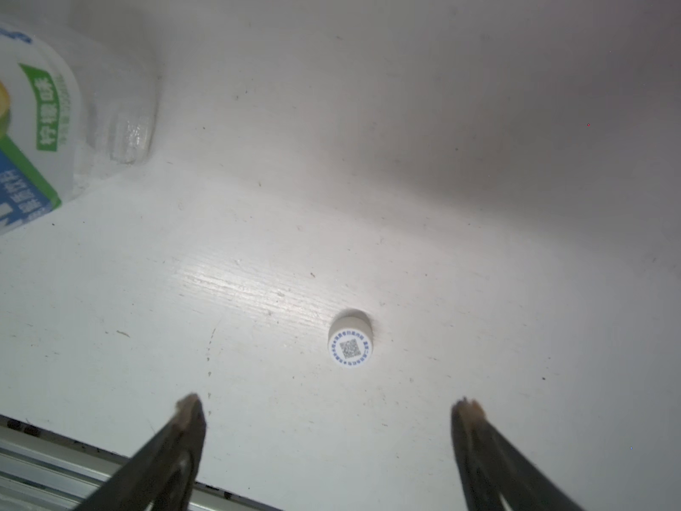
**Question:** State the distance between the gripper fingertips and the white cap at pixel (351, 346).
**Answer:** approx 9.4 cm

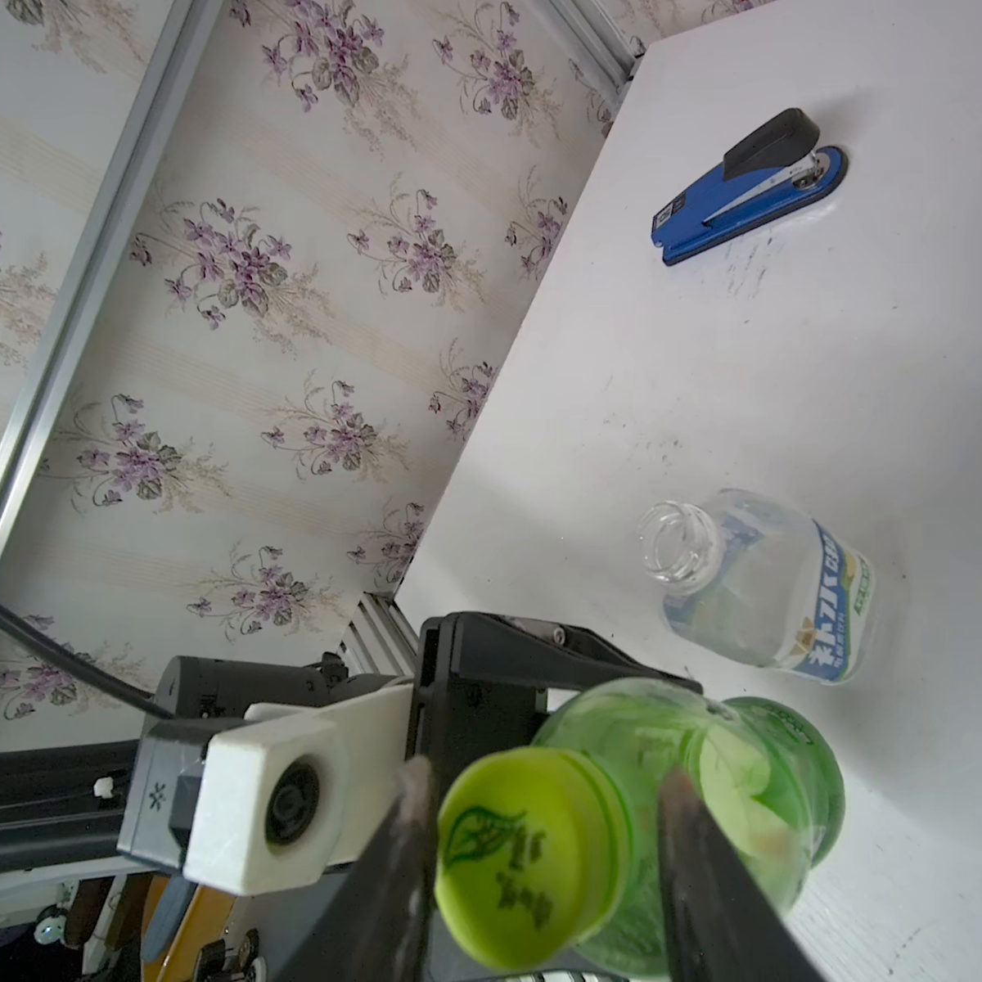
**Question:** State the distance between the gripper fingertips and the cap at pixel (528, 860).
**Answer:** approx 0.8 cm

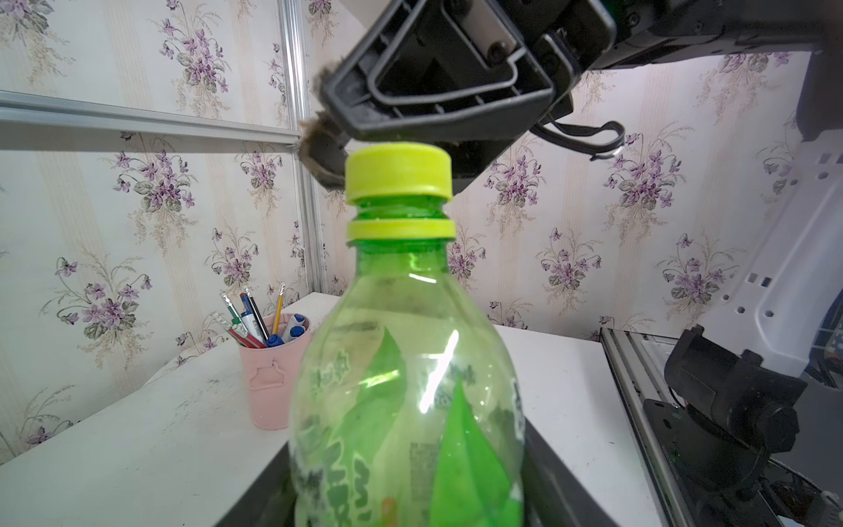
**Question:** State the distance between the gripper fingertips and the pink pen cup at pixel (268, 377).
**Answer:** approx 34.1 cm

